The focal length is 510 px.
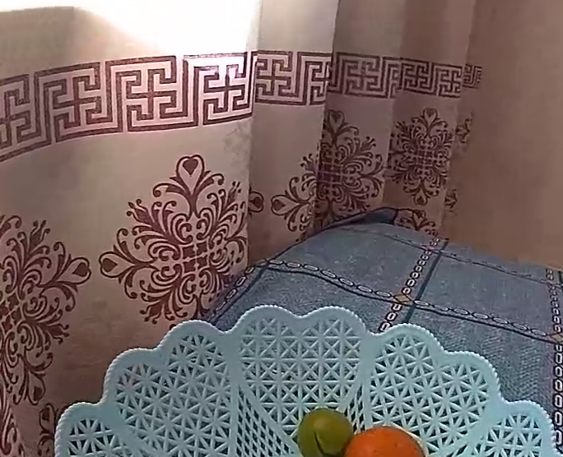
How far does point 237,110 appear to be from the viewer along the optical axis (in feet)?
1.166

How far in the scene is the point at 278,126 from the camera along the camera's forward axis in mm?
456

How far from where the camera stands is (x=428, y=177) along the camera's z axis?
741 mm

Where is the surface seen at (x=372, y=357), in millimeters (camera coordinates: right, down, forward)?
(48, 69, 261)

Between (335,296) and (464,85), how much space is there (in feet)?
2.507

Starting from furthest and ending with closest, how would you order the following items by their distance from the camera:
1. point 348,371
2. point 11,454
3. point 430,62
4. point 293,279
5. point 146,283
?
point 430,62 → point 293,279 → point 146,283 → point 348,371 → point 11,454

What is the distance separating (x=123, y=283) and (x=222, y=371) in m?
0.146

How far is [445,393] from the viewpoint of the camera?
0.780ft

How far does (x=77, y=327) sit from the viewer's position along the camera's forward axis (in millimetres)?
362

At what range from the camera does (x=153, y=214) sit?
35.0 cm

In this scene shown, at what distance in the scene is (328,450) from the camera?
0.220m

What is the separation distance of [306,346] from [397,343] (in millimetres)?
49

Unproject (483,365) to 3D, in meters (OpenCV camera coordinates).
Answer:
(0.099, 0.066, 0.228)

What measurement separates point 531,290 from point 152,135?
0.343 meters

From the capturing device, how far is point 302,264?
1.392 feet

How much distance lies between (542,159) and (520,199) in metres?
0.107

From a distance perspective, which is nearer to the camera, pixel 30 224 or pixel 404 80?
pixel 30 224

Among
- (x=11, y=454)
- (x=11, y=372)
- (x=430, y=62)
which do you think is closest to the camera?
(x=11, y=454)

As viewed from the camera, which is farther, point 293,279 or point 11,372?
point 293,279

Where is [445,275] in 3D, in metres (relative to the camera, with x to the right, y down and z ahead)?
(0.146, 0.041, 0.434)

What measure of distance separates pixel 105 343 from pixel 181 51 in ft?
0.716

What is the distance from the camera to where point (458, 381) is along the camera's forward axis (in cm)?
23.5

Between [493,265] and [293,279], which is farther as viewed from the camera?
[493,265]
